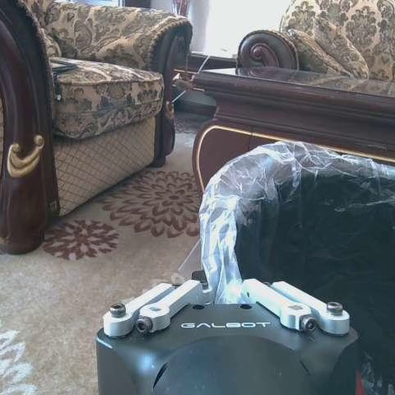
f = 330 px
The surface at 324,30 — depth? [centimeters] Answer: Approximately 174.6 cm
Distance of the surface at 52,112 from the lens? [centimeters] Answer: Approximately 85.2 cm
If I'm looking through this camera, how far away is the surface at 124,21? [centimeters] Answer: Approximately 137.3 cm
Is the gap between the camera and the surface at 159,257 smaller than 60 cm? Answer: No
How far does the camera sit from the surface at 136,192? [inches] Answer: Approximately 52.1 in
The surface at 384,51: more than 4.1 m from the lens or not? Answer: No
